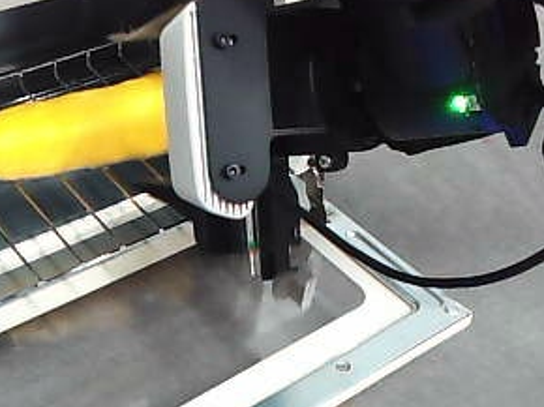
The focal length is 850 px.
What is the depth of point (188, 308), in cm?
49.7
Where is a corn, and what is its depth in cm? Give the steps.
Position in the image: (105, 126)
Opposite edges: (56, 97), (72, 169)
Apparent span = √((72 - 56)² + (169 - 97)²) = 74 px
Actual span ≈ 2.9 cm
Depth = focal length × actual span / apparent span = 850 × 2.9 / 74 = 33.3 cm
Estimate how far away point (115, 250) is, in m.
0.50
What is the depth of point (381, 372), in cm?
41.7
